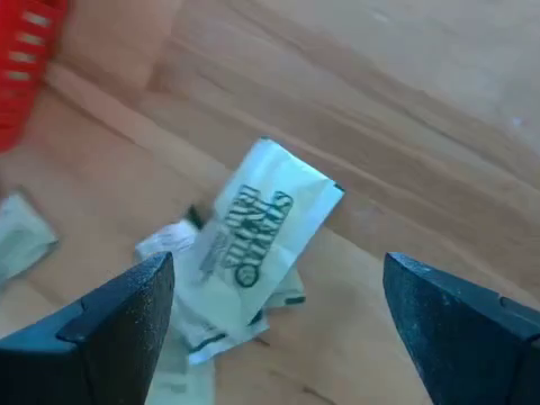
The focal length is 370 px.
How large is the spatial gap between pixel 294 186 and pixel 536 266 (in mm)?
78

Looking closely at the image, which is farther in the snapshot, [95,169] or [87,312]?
[95,169]

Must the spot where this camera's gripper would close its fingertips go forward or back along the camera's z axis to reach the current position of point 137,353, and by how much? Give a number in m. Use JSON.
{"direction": "back", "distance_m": 0.032}

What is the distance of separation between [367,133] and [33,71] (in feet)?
0.41

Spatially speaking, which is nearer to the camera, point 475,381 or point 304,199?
point 475,381

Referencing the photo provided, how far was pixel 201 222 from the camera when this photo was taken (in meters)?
0.14

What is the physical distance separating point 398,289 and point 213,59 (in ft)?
0.31

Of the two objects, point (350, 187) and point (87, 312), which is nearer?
point (87, 312)

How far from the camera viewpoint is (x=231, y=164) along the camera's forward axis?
0.428ft

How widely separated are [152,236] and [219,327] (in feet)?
0.14

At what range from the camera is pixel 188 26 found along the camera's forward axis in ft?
0.41

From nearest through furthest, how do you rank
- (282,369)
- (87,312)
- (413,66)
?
(87,312) → (413,66) → (282,369)

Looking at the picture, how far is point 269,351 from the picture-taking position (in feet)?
0.45

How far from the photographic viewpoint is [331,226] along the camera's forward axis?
0.415 ft

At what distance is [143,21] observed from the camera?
12.9cm

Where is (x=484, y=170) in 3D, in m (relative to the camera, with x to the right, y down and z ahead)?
(0.065, -0.010, 0.115)

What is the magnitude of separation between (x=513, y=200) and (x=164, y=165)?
0.12 meters

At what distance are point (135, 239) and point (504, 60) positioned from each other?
0.14 metres

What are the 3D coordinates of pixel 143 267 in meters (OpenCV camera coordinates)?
(-0.033, 0.017, 0.093)

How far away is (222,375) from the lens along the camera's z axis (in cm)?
14.4

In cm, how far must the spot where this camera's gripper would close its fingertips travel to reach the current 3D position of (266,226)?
1.7

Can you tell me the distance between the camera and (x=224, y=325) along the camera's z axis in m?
0.12

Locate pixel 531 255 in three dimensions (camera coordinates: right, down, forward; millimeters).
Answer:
(80, 16, 116)

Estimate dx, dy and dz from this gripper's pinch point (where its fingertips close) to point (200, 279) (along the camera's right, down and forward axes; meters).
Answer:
(-0.027, 0.007, 0.012)

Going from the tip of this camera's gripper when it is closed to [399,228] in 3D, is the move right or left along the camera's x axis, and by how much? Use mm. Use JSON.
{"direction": "right", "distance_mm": 38}

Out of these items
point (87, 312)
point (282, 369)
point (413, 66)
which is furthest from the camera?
point (282, 369)

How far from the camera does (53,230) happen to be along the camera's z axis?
0.15m
